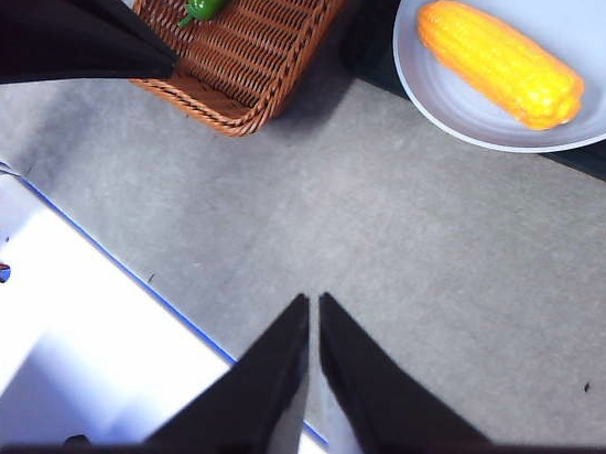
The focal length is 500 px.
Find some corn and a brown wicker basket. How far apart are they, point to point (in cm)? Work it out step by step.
Corn: at (493, 56), depth ≈ 32.4 cm
Brown wicker basket: at (242, 62), depth ≈ 45.7 cm
Difference in the image plane ≈ 18.4 cm
Depth difference = 45.7 - 32.4 = 13.3 cm
Total distance = sqrt(difference in the image plane^2 + depth difference^2) = sqrt(18.4^2 + 13.3^2) = 22.7 cm
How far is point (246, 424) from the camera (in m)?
0.068
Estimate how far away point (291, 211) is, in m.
0.411
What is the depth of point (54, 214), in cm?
52.1
